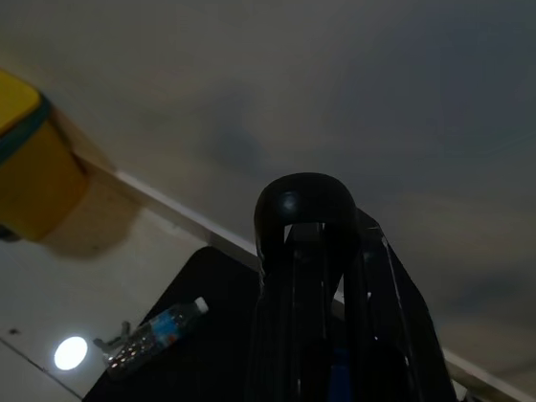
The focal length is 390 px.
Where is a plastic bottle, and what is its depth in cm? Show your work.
Pixel: (176, 321)
Edges: (146, 322), (165, 349)
Size in the image = √((165 − 146)² + (349 − 322)²) = 33 px
Physical size ≈ 5.6 cm
Depth = focal length × physical size / size in the image = 390 × 5.6 / 33 = 66.2 cm
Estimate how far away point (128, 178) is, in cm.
78.5
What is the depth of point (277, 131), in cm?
42.3
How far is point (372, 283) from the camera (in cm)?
7.2
